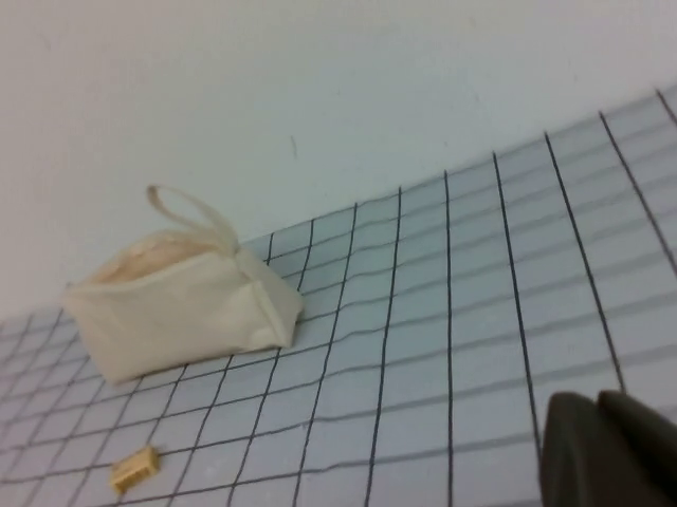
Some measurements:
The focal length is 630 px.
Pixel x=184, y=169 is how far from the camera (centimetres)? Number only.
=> 65.9
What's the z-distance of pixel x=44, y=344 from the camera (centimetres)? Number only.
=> 72.2
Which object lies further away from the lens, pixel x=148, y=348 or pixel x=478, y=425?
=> pixel x=148, y=348
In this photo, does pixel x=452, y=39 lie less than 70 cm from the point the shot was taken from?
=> Yes
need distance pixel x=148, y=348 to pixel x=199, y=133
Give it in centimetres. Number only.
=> 22.3
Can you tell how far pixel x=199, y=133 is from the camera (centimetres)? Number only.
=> 63.3
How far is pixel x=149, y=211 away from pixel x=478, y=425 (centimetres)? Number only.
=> 45.6
